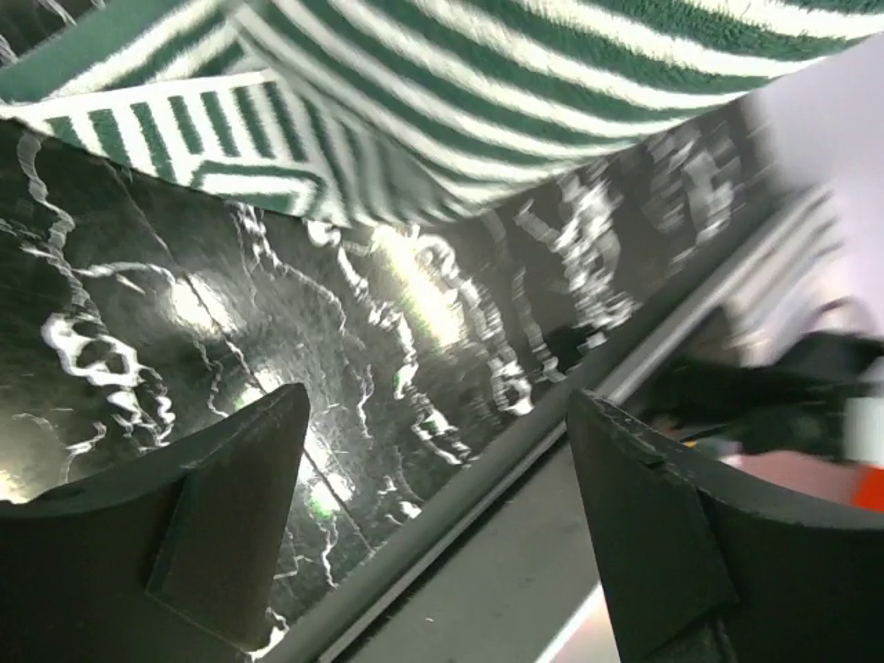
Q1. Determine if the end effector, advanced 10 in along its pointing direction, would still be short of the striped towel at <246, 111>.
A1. no

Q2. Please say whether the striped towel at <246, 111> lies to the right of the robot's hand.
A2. no

